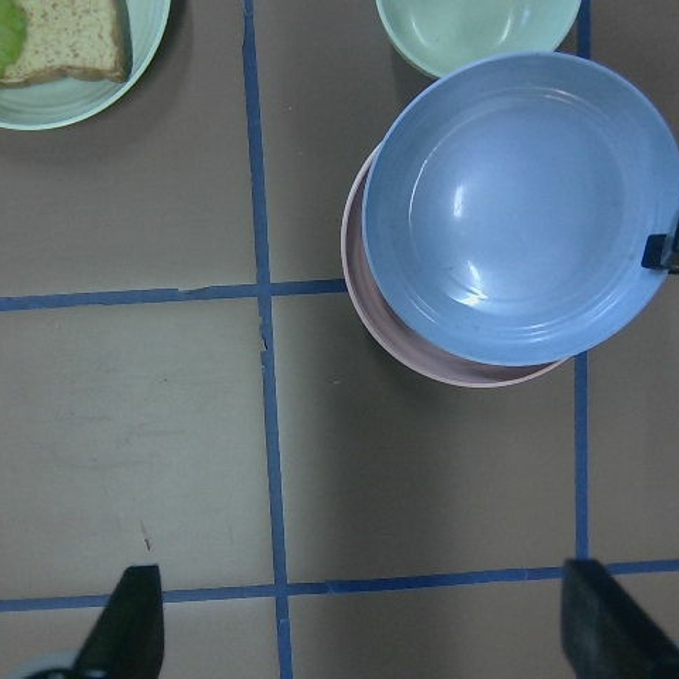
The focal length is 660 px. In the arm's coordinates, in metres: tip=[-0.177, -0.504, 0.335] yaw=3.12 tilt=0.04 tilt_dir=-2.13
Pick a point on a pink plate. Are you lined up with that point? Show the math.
Pink plate: at (392, 333)
Where the gripper would land: (316, 382)
Offset right in the picture ≈ 0.056 m
Offset up in the picture ≈ 0.038 m
Picture right, in the arm's axes = (cos(yaw), sin(yaw)) = (cos(3.12), sin(3.12)) = (-1.000, 0.022)
Picture up, in the arm's axes = (-sin(yaw), cos(yaw)) = (-0.022, -1.000)
Move = offset right * picture right + offset up * picture up = 0.056 * (-1.000, 0.022) + 0.038 * (-0.022, -1.000) = (-0.057, -0.037) m
Target = tip + move = (-0.177, -0.504) + (-0.057, -0.037) = (-0.234, -0.541) m
Length of the move = sqrt((-0.057)^2 + (-0.037)^2) = 0.068 m
Lined up (within 0.02 m)? 0.068 >= 0.02, so no
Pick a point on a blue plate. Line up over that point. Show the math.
Blue plate: at (524, 180)
Where the gripper would land: (316, 382)
Offset right in the picture ≈ 0.134 m
Offset up in the picture ≈ 0.139 m
Picture right, in the arm's axes = (cos(yaw), sin(yaw)) = (cos(3.12), sin(3.12)) = (-1.000, 0.022)
Picture up, in the arm's axes = (-sin(yaw), cos(yaw)) = (-0.022, -1.000)
Move = offset right * picture right + offset up * picture up = 0.134 * (-1.000, 0.022) + 0.139 * (-0.022, -1.000) = (-0.137, -0.136) m
Target = tip + move = (-0.177, -0.504) + (-0.137, -0.136) = (-0.314, -0.640) m
Length of the move = sqrt((-0.137)^2 + (-0.136)^2) = 0.193 m
Lined up before moving (within 0.02 m)? 0.193 >= 0.02, so no
